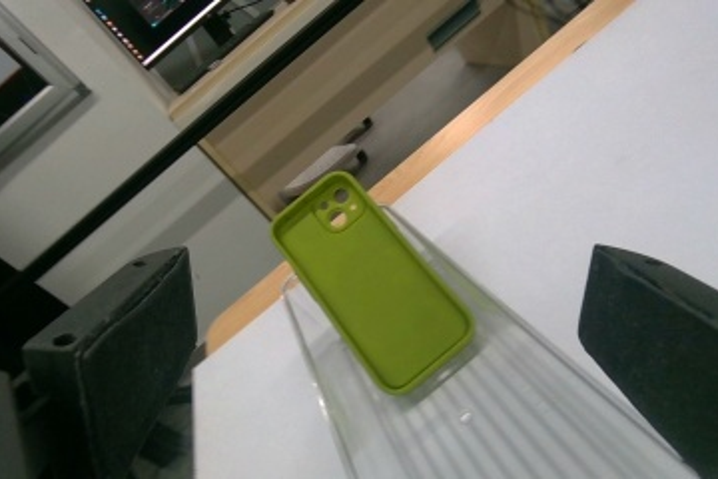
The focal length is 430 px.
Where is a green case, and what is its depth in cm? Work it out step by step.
Pixel: (399, 316)
Edges: (299, 200), (439, 367)
Span in pixels = sqrt((439 - 299)^2 + (367 - 200)^2) = 218 px
Real span ≈ 15.2 cm
Depth = focal length * real span / span in pixels = 430 * 15.2 / 218 = 30.0 cm
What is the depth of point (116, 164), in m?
1.27
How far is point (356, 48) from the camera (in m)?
1.40
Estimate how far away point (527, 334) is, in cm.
26.1
